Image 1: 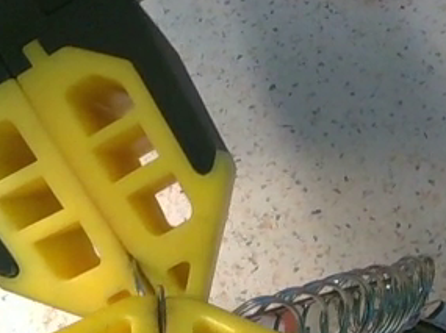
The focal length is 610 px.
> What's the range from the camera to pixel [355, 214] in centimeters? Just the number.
29.1
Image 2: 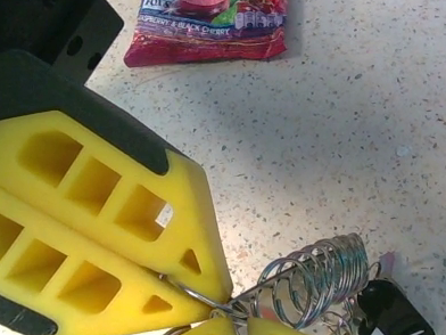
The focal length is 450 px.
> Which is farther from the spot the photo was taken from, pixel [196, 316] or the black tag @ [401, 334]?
black tag @ [401, 334]
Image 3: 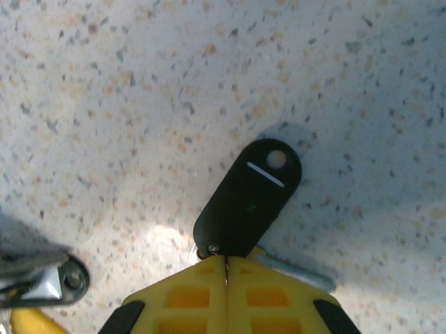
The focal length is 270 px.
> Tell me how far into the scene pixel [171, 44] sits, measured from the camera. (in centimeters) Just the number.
8.7
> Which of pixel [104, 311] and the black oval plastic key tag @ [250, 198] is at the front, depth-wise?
black oval plastic key tag @ [250, 198]
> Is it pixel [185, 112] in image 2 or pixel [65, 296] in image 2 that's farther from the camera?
pixel [185, 112] in image 2
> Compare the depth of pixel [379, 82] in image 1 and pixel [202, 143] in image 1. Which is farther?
pixel [379, 82] in image 1
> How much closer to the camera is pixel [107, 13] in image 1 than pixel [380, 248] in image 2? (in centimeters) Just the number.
14.5
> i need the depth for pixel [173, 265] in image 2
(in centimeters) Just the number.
10.0
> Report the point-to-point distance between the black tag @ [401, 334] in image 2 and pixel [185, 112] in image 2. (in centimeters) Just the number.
20.4
